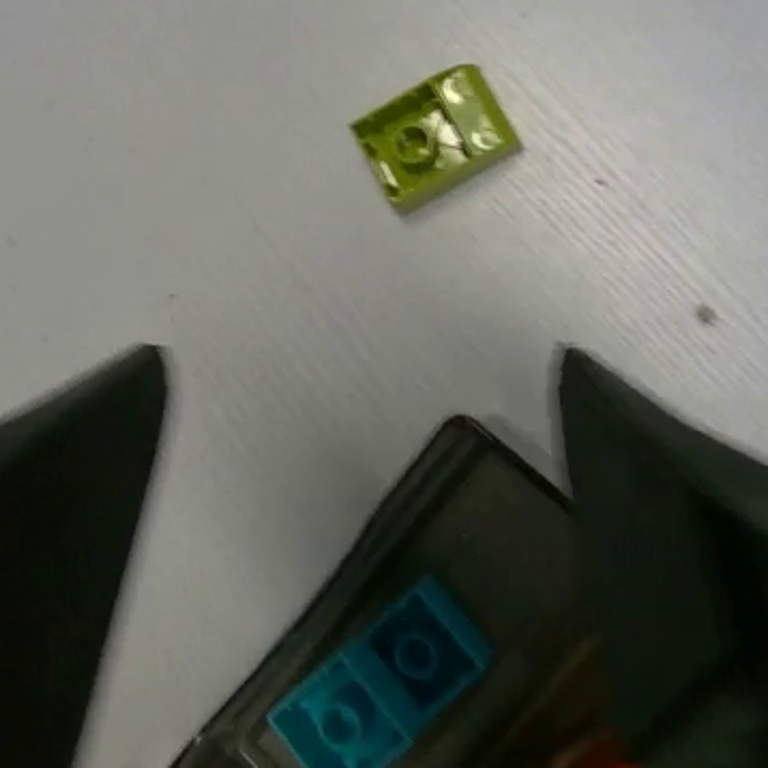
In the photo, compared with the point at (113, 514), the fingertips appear higher.
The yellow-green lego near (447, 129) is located 0.14 m from the end effector's fingertips.
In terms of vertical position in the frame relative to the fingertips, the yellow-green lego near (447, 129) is further up.
